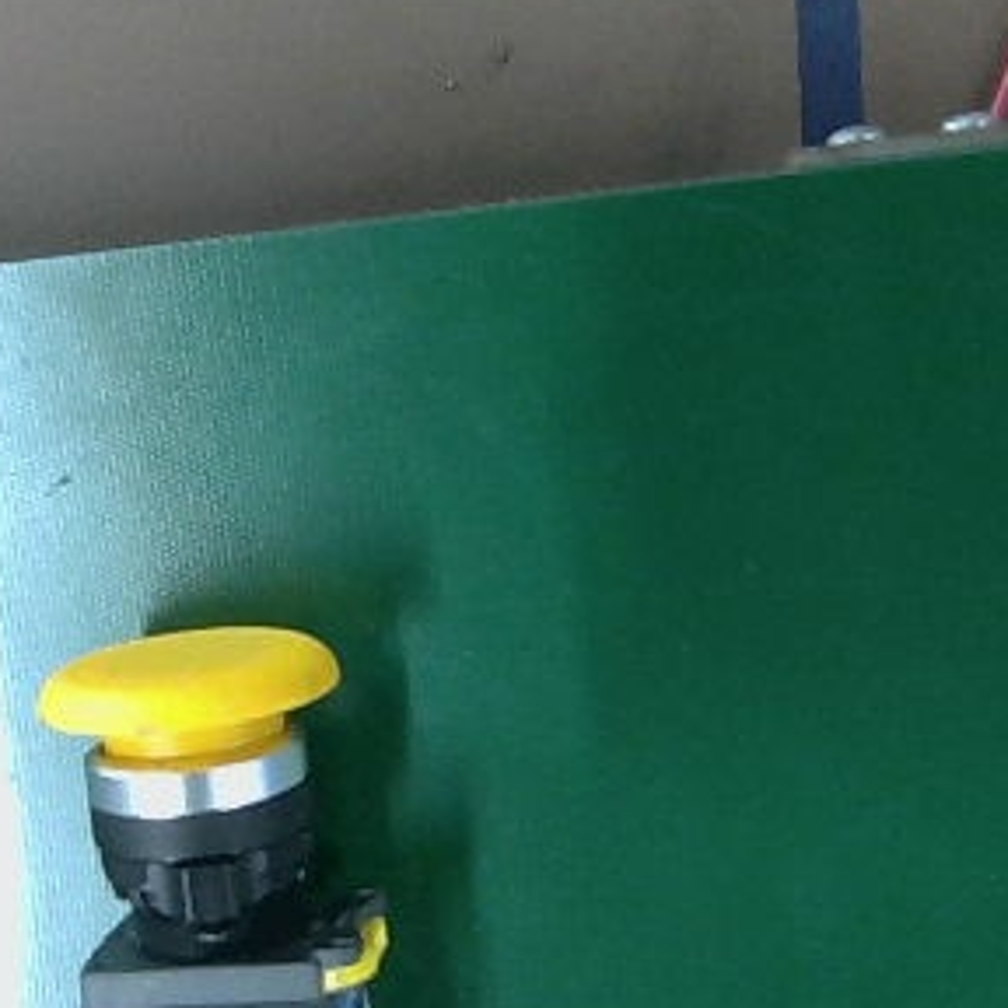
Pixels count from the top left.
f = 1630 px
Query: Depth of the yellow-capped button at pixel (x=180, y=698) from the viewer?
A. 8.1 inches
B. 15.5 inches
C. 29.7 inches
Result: A
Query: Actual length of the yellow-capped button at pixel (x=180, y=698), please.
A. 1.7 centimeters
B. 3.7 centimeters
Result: B
